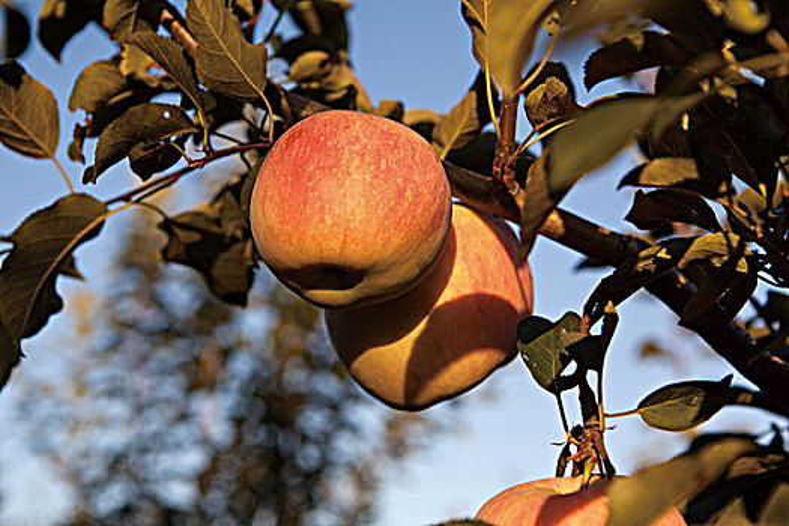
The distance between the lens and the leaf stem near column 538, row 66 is 17.8in.
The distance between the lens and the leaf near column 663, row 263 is 16.5in.
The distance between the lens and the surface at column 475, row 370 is 22.0in.
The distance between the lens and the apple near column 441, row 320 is 21.1in.
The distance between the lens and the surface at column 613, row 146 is 11.9in.
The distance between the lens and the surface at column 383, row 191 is 17.8in.
